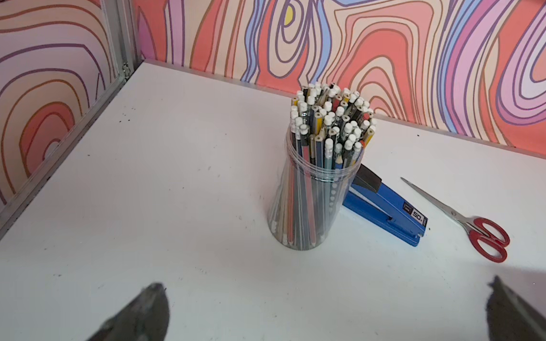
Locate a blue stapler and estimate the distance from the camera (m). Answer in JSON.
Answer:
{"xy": [389, 216], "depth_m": 0.448}

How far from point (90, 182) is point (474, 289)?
1.668 ft

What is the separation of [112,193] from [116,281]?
106 mm

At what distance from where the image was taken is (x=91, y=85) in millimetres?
549

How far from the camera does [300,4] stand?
501 mm

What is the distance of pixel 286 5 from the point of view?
0.51m

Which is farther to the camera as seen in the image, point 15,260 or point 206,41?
point 206,41

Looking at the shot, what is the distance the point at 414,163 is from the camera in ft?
1.77

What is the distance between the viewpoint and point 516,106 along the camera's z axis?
0.56 meters

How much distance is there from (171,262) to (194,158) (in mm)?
142

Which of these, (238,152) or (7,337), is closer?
(7,337)

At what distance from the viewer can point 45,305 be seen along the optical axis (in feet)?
1.19

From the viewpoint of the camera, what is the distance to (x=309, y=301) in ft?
1.27

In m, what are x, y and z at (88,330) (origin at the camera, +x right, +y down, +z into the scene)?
(-0.164, 0.133, 0.353)

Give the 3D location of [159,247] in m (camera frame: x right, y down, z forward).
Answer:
(-0.122, 0.077, 0.405)

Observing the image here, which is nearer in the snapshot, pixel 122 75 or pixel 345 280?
pixel 345 280

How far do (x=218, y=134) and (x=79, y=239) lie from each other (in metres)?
0.21

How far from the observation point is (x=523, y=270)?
1.445ft
